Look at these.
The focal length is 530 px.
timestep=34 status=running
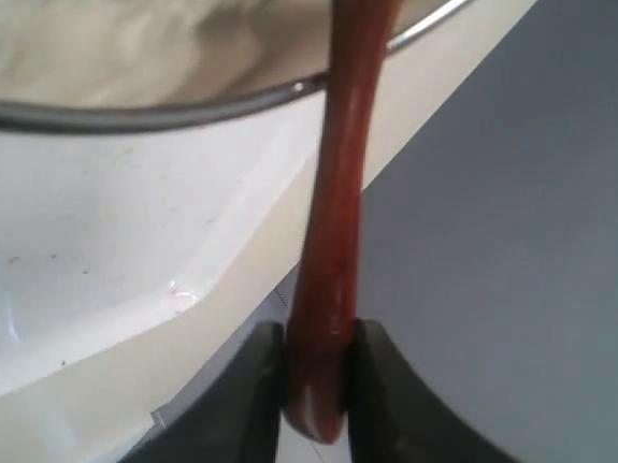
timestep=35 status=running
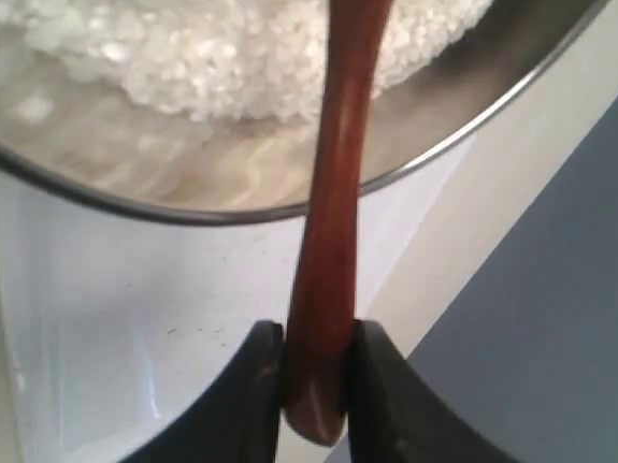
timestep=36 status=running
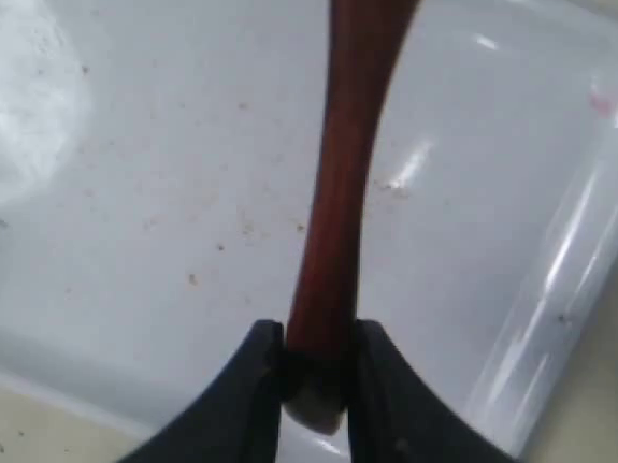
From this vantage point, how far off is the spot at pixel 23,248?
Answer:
19.5 cm.
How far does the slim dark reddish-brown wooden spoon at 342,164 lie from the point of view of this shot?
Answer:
9.3 cm.
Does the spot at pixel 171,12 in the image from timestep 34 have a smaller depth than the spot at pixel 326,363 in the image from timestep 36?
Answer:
No.
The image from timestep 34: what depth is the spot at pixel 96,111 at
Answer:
15.5 cm.
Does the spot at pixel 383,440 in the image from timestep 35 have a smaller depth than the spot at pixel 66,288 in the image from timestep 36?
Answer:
Yes.
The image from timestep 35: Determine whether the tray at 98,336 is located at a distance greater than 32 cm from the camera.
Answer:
No.
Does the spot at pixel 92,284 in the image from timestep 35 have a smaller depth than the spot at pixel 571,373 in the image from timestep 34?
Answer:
Yes.
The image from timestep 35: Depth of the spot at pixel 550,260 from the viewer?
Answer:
39.4 cm.
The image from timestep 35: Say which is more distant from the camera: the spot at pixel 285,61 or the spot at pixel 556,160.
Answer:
The spot at pixel 556,160.
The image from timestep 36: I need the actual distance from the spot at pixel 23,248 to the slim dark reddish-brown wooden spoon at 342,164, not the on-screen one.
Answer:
15.1 cm.
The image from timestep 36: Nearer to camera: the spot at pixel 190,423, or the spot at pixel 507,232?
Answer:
The spot at pixel 190,423.
